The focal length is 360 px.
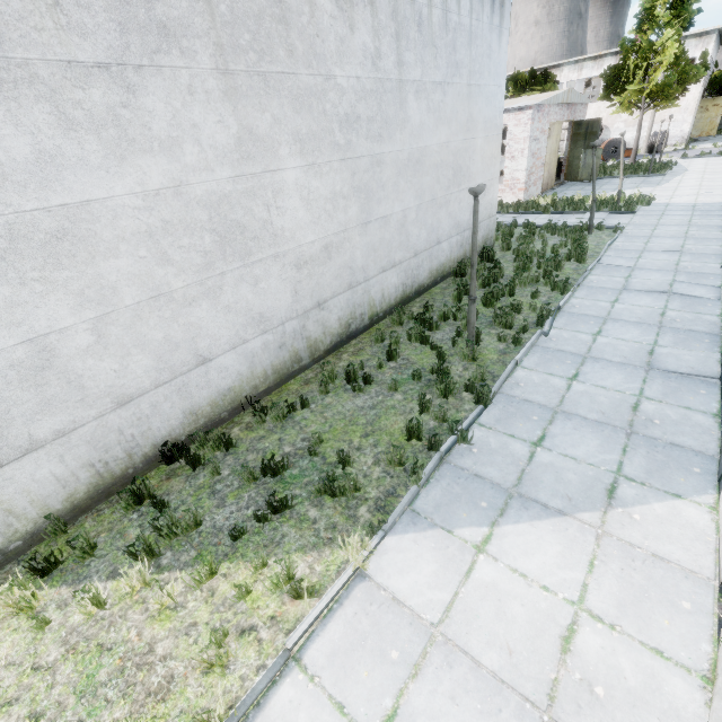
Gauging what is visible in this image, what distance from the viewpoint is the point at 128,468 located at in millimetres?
5594

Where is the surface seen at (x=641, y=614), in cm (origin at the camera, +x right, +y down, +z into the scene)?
(267, 241, 344)

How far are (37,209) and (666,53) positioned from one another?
1512 inches

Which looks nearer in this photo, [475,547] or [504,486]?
[475,547]

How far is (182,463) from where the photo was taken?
597 cm

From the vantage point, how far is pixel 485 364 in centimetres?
741

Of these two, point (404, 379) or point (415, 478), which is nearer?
point (415, 478)

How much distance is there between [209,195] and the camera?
5.52 m

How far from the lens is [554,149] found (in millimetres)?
24000

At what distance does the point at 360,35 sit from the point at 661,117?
168ft

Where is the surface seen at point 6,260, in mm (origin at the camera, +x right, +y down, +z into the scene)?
(-3943, -1122, 4012)

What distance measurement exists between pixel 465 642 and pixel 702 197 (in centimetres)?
2399

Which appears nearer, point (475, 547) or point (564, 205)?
point (475, 547)

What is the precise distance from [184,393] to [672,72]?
39736 millimetres

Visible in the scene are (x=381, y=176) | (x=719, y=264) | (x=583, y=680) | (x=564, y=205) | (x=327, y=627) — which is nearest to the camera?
(x=583, y=680)

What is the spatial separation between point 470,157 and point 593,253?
5.51 meters

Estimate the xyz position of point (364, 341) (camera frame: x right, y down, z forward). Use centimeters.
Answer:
(10, -49, 894)

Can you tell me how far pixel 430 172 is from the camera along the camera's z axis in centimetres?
987

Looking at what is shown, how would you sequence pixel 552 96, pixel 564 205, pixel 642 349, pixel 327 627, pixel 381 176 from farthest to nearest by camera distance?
1. pixel 552 96
2. pixel 564 205
3. pixel 381 176
4. pixel 642 349
5. pixel 327 627

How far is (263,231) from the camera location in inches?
252

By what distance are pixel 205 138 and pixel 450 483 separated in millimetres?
6078

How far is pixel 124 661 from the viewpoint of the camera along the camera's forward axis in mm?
3605

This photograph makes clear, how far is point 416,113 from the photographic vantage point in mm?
8820
